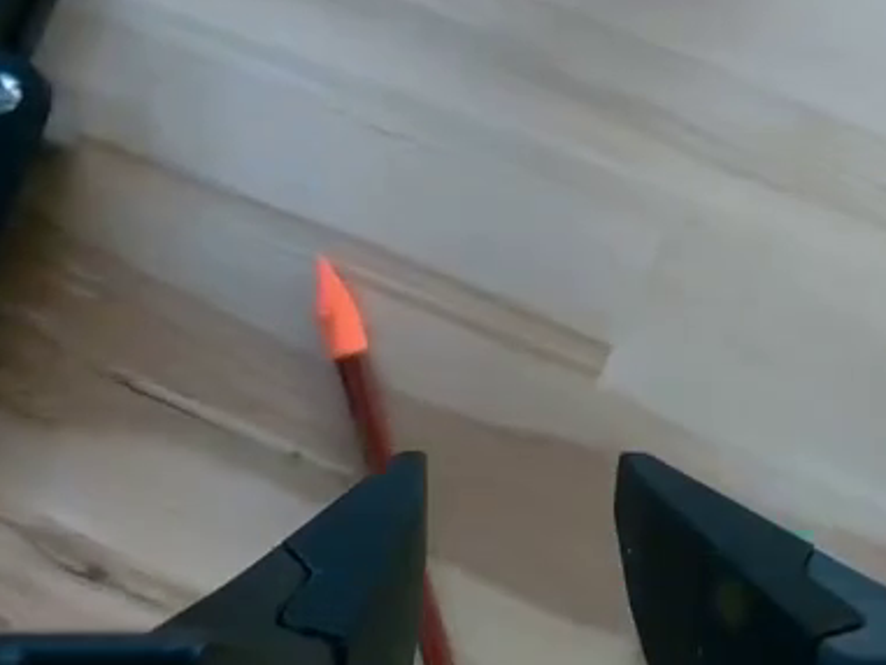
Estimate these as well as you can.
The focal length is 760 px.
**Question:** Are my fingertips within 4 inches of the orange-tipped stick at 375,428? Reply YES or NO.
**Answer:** YES

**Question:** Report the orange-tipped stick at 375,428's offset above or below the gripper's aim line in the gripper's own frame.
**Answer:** down by 1.0 inches

